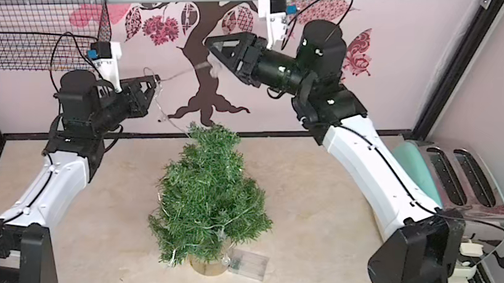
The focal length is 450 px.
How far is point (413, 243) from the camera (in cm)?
54.5
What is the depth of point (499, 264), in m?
0.99
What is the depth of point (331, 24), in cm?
65.9
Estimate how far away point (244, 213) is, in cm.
77.6
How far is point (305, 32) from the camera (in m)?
0.65
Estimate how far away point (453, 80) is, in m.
1.11
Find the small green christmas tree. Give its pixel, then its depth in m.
(205, 205), 0.748 m
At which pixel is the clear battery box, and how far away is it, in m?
(247, 264), 0.982 m
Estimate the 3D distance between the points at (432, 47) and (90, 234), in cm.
95.4
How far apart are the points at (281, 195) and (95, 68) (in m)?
0.57
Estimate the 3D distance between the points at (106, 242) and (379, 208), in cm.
63.0
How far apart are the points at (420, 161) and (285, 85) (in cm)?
40.2
